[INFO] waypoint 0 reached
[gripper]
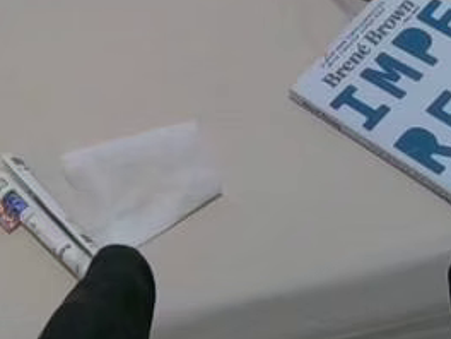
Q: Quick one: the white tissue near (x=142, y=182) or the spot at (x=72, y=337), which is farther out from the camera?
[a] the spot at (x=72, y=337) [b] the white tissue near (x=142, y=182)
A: b
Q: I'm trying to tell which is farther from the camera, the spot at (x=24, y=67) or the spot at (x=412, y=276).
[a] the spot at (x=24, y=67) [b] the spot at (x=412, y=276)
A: a
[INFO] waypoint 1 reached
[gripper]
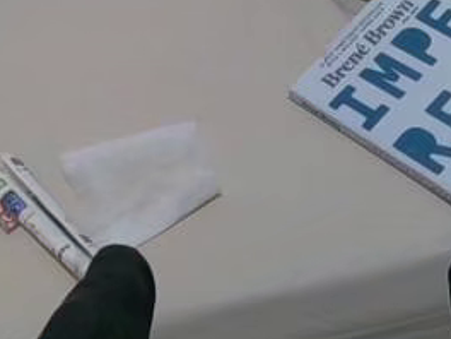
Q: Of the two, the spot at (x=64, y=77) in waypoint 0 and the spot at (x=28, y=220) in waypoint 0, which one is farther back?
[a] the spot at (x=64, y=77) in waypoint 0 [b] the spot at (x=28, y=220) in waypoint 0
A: a
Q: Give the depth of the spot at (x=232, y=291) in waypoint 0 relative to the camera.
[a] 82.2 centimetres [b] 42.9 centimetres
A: b
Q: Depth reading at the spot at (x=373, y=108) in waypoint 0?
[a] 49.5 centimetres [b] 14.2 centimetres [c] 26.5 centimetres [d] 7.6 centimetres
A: a
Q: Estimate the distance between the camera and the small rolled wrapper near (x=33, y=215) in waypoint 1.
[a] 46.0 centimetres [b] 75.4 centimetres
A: a
